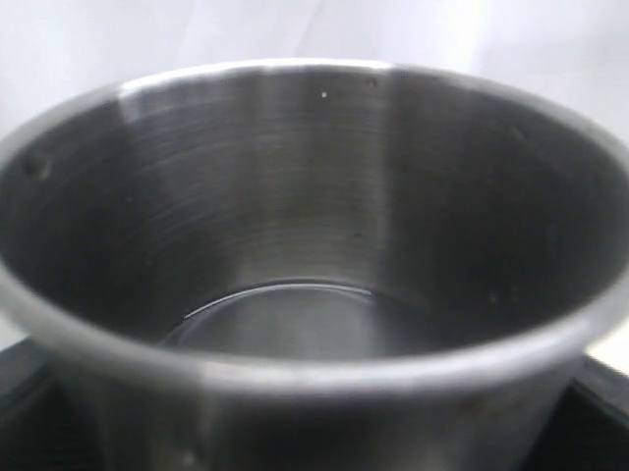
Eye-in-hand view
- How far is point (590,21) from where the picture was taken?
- 24.9 centimetres
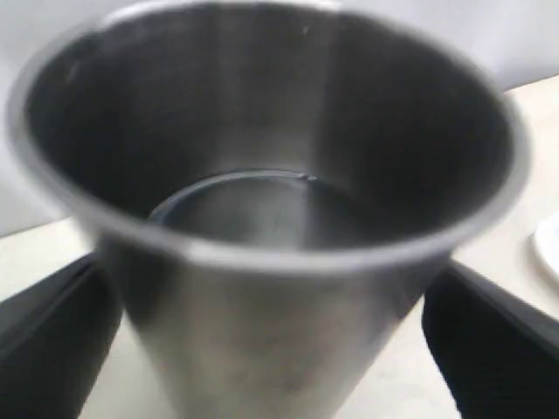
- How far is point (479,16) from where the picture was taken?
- 31.8 centimetres
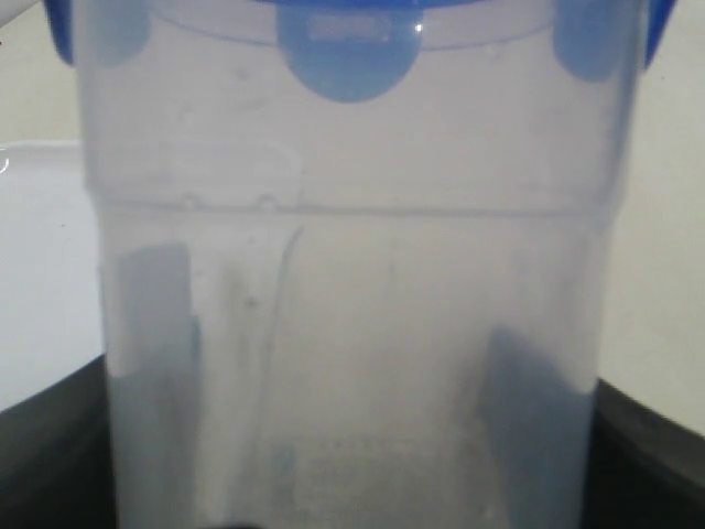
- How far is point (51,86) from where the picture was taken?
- 39.1 centimetres
